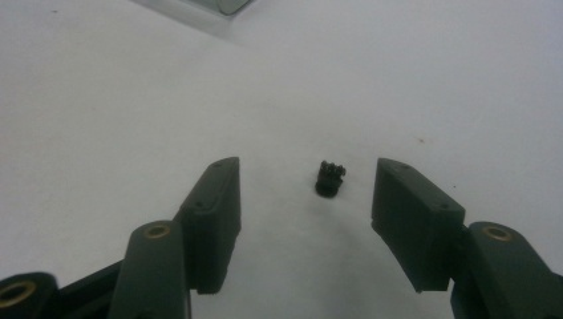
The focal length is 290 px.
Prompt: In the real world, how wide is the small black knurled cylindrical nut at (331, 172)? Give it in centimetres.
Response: 1.0 centimetres

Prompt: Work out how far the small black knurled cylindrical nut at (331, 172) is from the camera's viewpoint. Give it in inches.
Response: 5.0 inches

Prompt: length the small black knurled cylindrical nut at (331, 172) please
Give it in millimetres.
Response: 15 millimetres

